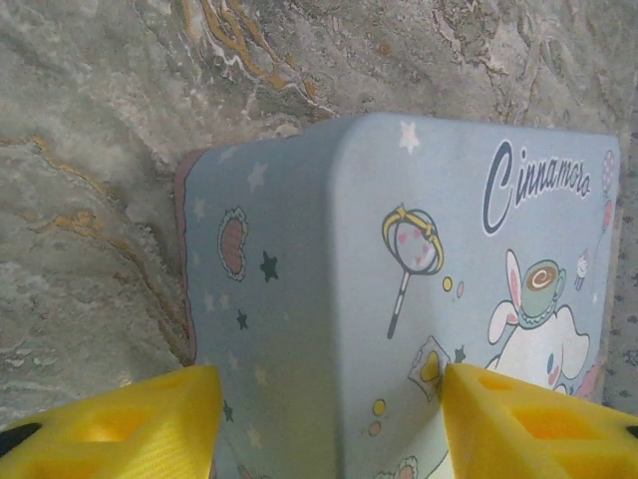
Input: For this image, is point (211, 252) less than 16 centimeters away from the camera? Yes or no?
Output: Yes.
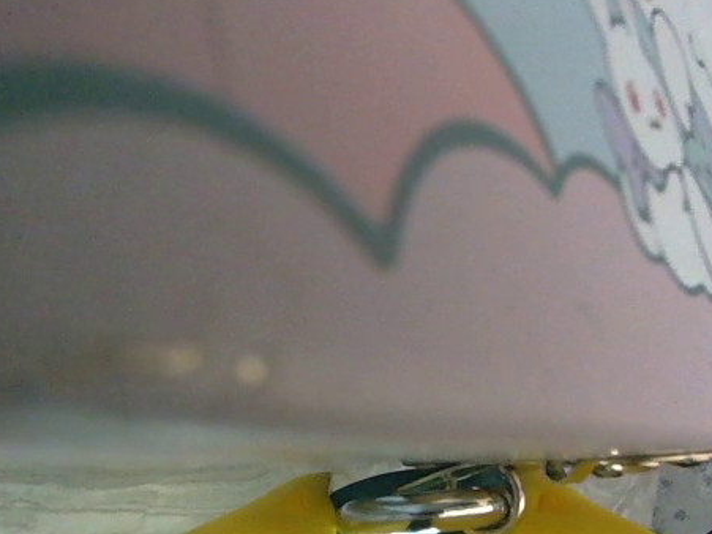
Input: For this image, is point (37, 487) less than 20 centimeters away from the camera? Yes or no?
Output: Yes.
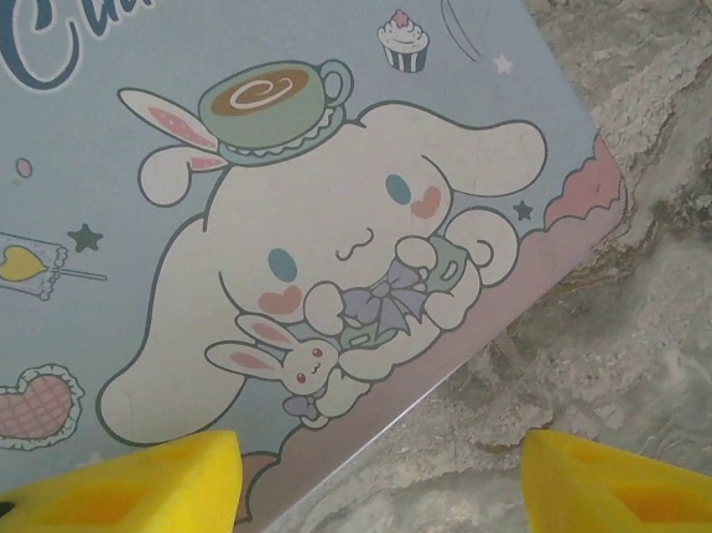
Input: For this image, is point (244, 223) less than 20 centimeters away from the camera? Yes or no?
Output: Yes.
